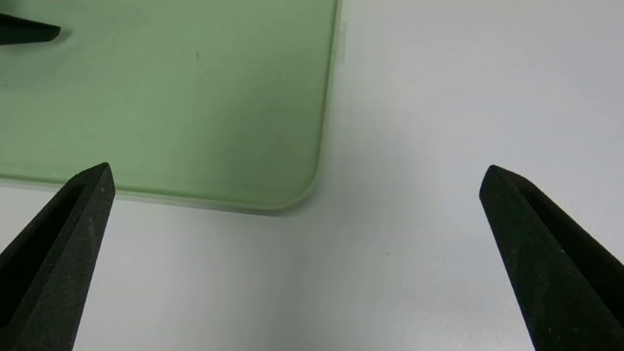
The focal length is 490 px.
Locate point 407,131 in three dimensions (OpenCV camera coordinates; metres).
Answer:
(0.062, -0.029, 0.332)

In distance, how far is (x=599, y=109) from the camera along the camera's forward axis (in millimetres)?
314

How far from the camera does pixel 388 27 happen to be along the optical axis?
34.9 centimetres

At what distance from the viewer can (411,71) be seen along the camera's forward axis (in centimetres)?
34.0

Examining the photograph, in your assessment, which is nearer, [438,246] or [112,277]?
[438,246]

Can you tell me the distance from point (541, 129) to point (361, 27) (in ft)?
0.444

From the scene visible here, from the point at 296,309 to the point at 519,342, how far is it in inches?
5.31

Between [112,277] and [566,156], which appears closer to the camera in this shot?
[566,156]

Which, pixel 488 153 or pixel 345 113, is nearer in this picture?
pixel 488 153

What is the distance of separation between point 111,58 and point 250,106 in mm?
132

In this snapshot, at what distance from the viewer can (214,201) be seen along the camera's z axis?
345 millimetres

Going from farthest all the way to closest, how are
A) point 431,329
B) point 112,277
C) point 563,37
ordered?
1. point 112,277
2. point 563,37
3. point 431,329

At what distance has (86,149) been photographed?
374 millimetres

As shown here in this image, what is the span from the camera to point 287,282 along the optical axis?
0.326m

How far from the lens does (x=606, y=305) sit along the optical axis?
0.077m

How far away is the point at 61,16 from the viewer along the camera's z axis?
40.4 centimetres

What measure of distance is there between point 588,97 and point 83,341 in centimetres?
38.2

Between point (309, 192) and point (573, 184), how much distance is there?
0.524 ft

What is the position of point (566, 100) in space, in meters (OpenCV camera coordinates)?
(0.154, -0.045, 0.319)

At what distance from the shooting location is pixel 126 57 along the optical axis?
0.384 m

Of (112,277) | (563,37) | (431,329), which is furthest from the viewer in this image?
(112,277)

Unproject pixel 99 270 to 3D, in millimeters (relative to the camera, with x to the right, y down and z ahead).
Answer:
(-164, 73, 353)

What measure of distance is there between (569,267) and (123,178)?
13.28 inches
